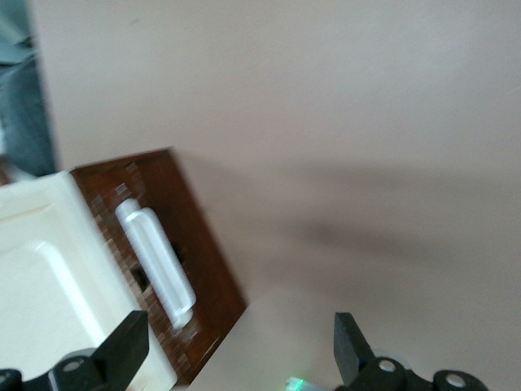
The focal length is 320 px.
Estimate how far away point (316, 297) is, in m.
0.583
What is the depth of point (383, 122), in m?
0.447
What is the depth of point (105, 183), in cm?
45.3
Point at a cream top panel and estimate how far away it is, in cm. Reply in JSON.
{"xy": [41, 293], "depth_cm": 35.4}
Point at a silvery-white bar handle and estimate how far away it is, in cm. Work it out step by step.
Pixel: (155, 265)
Edges: (128, 201), (190, 320)
Size in the image = sqrt((190 - 128)^2 + (320 - 201)^2) = 134 px
Real size ≈ 20.8 cm
Distance = focal length * real size / size in the image = 320 * 20.8 / 134 = 49.7 cm
